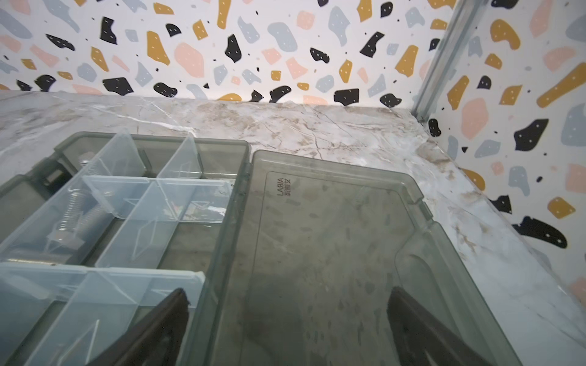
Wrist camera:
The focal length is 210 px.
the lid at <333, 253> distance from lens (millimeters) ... 195
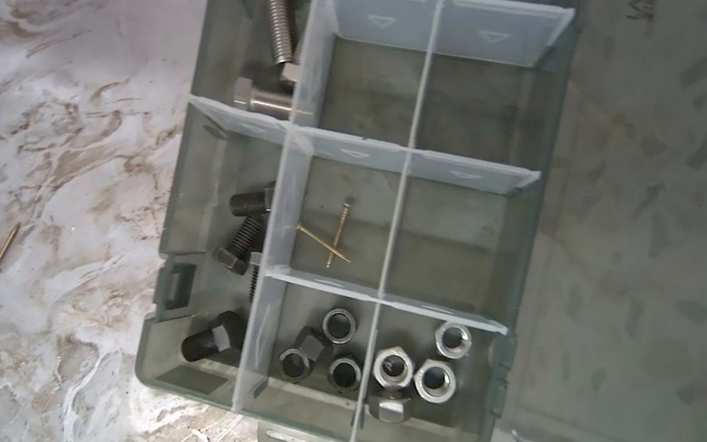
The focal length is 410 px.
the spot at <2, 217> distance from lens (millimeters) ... 292
